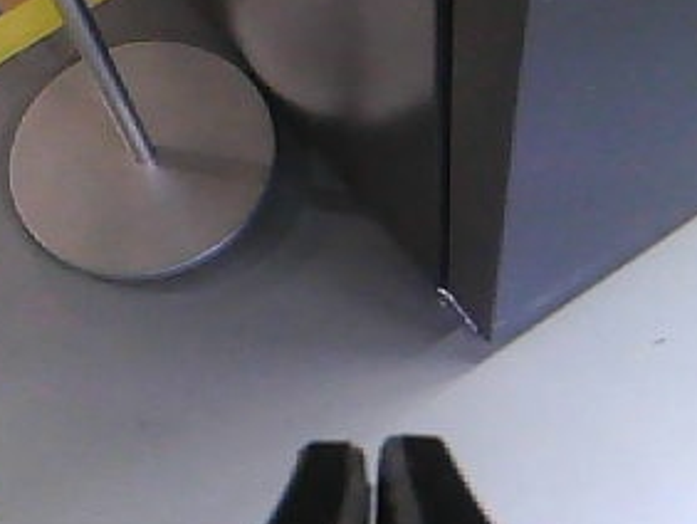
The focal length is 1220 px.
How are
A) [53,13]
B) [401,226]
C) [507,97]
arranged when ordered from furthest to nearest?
[53,13], [401,226], [507,97]

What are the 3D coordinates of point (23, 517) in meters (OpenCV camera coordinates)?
(-0.296, 0.233, 1.132)

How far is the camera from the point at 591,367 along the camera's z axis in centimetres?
114.3

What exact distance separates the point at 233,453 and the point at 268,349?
0.104 meters

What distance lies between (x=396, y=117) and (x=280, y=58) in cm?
23.3

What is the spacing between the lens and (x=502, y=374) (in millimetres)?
1148

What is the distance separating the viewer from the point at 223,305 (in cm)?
119.5

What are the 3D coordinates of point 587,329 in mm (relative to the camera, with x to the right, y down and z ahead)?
(227, 65, 1159)

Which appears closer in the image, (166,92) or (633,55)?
(633,55)

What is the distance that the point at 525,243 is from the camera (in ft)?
3.112

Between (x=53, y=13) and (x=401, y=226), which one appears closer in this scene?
(x=401, y=226)

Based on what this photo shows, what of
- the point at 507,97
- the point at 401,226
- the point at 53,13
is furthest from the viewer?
the point at 53,13

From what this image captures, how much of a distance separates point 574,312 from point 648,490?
7.08 inches

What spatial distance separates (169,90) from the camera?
126.0 centimetres

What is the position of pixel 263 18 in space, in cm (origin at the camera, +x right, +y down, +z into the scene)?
(-7.7, -22.1, 109.8)

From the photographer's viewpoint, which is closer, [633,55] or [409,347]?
[633,55]

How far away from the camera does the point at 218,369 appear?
116.9cm

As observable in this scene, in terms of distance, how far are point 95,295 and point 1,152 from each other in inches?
7.98

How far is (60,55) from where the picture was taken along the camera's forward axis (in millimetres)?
1328

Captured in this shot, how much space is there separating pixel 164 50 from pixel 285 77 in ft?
0.582

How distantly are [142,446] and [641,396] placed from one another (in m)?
0.466

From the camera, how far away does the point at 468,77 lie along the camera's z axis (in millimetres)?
772

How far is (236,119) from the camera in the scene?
4.065 ft
